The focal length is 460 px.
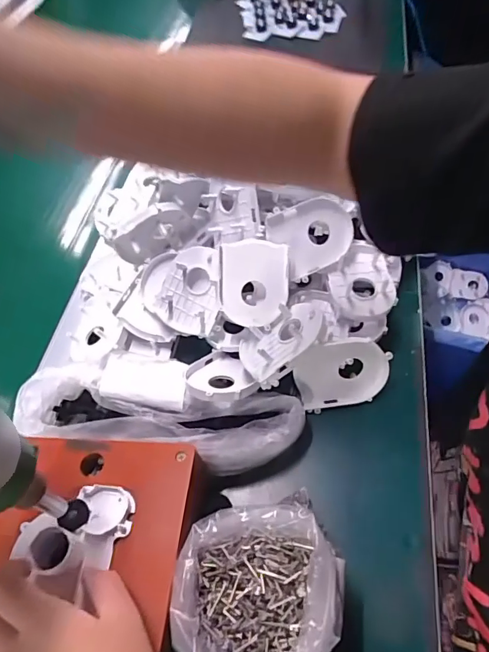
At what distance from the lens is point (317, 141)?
11.70 inches

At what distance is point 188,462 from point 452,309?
74.5 centimetres

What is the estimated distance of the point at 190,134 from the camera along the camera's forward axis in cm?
27.8

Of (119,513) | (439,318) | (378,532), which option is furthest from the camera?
(439,318)

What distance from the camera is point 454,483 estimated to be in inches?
13.89

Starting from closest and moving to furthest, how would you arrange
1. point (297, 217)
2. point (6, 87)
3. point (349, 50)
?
point (6, 87), point (297, 217), point (349, 50)

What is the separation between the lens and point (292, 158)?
0.303m

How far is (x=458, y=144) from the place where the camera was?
24.1 centimetres

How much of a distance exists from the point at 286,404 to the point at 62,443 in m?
0.182

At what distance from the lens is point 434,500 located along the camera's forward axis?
0.375 meters

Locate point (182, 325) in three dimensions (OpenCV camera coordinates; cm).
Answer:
(-5.9, 0.0, 45.0)

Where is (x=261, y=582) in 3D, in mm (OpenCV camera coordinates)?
(11, 164, 288)

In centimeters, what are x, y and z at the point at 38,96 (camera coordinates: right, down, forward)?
(-9.6, -10.7, 22.7)

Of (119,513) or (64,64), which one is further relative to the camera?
(119,513)

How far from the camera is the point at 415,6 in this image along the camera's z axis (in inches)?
34.18

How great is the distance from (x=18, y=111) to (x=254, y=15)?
0.793 metres

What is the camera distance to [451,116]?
9.75 inches

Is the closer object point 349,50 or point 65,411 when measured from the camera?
point 65,411

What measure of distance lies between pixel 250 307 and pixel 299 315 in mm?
49

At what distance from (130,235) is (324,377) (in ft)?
0.782

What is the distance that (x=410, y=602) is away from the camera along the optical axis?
1.100ft

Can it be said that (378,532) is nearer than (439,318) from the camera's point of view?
Yes

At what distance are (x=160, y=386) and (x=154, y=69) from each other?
0.261m
